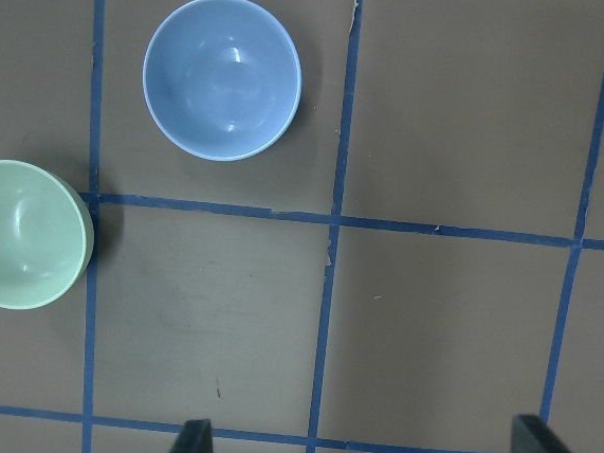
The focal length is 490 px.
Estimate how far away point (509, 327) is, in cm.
50.2
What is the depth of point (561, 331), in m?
0.502
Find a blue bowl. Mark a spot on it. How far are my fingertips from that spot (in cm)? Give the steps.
Where the fingertips would meet: pixel (358, 428), depth: about 16.0 cm
Blue bowl: pixel (222, 68), depth: about 45.5 cm
Forward = object depth - fingertip depth = 45.5 - 16.0 = 29.5 cm
Right of the fingertips: about -10.3 cm
Down from the fingertips: about -22.9 cm
Straight-line distance = sqrt(forward^2 + right^2 + down^2) = sqrt(29.5^2 + (-10.3)^2 + (-22.9)^2) = 38.7 cm
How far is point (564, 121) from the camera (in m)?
0.470
